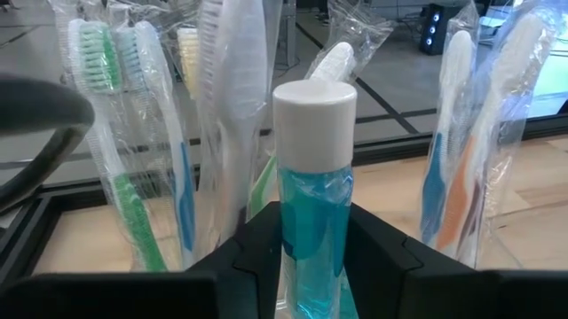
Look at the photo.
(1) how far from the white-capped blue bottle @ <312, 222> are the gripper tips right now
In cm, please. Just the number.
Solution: 3.1
